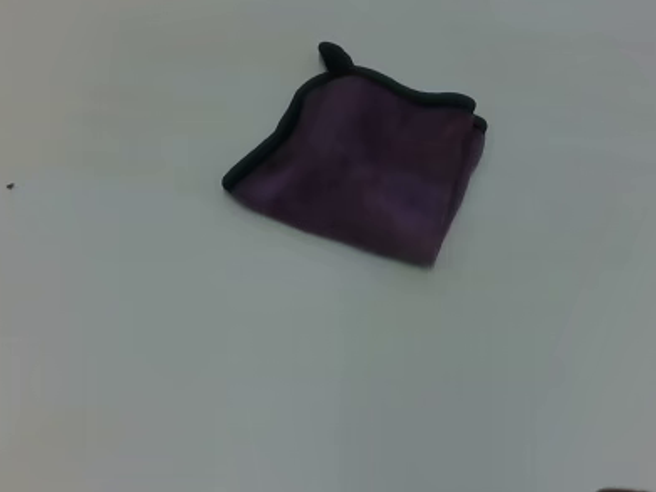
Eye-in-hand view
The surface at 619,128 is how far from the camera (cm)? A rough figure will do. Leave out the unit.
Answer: 63
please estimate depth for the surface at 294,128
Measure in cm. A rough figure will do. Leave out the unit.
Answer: 61
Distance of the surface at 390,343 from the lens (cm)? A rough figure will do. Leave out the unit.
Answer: 54
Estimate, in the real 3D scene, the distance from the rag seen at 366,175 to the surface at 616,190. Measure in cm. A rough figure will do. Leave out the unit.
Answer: 15
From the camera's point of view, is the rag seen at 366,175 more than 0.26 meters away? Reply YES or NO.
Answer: YES
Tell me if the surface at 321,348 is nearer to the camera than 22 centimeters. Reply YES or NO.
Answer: NO
